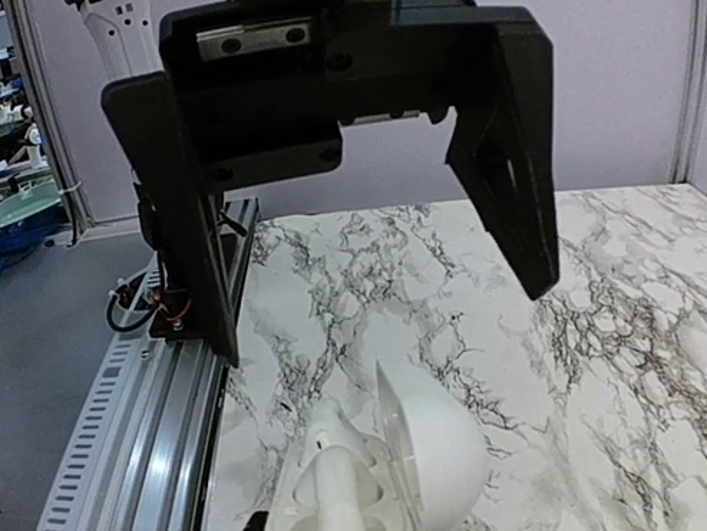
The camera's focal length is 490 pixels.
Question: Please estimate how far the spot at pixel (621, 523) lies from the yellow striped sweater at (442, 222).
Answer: I can't tell, because I don't see any yellow striped sweater.

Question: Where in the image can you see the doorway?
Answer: I can't answer that: there isn't a doorway in the photo.

Question: Give the pixel coordinates of the lid.
Answer: (440, 459)

Question: Please identify which of the spot at pixel (68, 294) and the spot at pixel (287, 9) is nearest the camera.
Answer: the spot at pixel (287, 9)

Question: Depth of the spot at pixel (399, 210) from the viewer?
Answer: 672 mm

